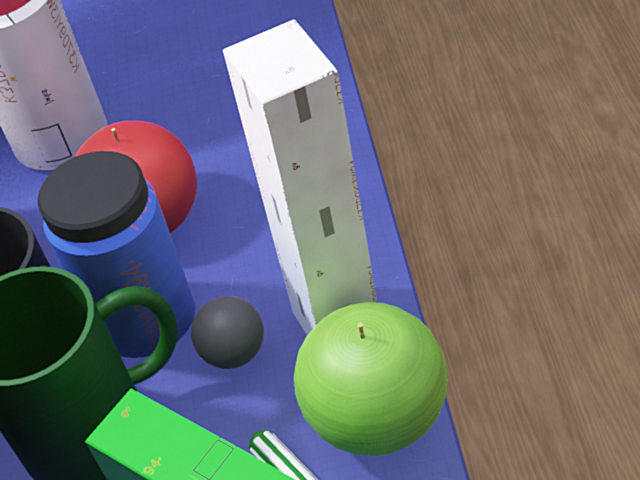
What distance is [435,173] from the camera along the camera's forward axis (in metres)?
1.900

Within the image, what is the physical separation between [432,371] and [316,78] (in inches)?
6.58

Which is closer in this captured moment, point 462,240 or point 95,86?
point 95,86

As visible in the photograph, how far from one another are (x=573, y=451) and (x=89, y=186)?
1.071 m

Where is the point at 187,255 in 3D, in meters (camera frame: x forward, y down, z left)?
(0.733, 0.010, 0.087)

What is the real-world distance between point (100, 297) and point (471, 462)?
995 mm

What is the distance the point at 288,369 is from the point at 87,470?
129 millimetres

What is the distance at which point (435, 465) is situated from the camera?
605mm

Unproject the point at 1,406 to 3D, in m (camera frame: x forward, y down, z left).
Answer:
(0.564, 0.084, 0.160)

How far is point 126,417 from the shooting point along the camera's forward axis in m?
0.550

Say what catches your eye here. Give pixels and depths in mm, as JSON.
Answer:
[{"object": "mug", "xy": [76, 382], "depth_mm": 565}, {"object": "box", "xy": [303, 169], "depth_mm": 544}]

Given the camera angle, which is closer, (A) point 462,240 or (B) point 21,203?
(B) point 21,203

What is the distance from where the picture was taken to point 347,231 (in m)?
0.588

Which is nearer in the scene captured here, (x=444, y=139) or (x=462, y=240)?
(x=462, y=240)

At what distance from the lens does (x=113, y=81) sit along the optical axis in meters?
0.863

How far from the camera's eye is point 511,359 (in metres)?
1.631

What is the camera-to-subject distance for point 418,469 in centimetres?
60.5

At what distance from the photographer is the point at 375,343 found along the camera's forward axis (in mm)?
571
